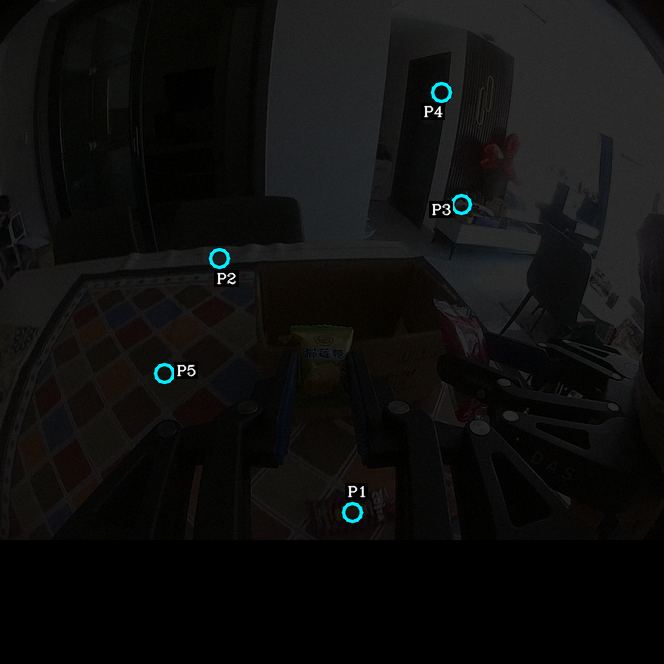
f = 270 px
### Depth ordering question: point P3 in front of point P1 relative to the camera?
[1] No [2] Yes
1

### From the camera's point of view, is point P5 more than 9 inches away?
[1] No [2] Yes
2

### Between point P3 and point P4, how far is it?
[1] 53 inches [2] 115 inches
1

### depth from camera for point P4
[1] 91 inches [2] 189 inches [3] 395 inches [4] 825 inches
1

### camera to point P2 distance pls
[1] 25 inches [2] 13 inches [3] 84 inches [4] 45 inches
1

